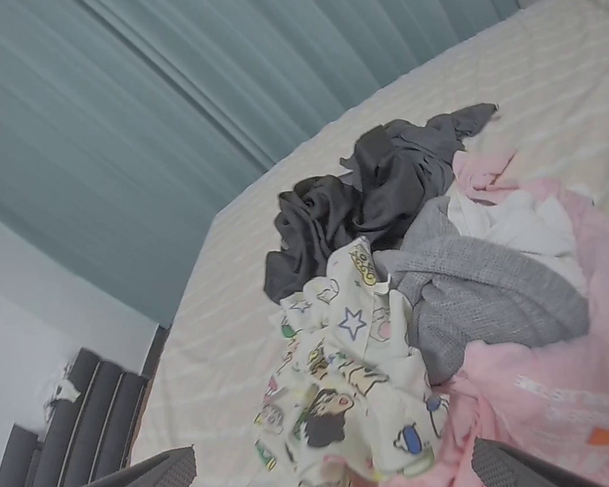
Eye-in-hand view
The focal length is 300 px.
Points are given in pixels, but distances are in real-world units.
Straight-line distance, point x=354, y=480 to point x=104, y=460: 2.076 m.
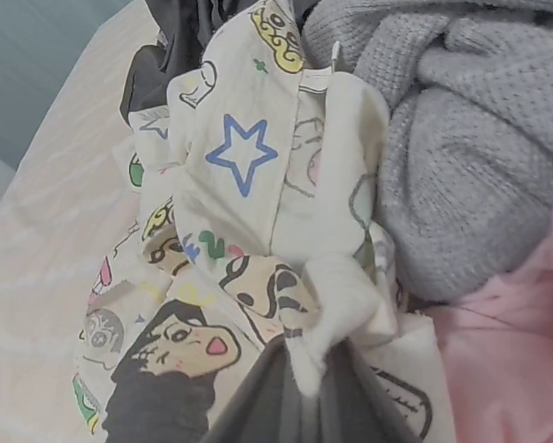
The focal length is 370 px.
Straight-line distance, point x=491, y=124 to point x=244, y=253: 0.079 m.
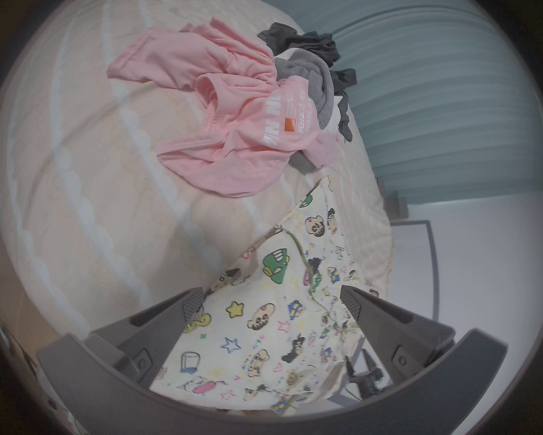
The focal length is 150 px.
Straight-line distance, point x=402, y=204 to point x=396, y=154: 0.522 m.
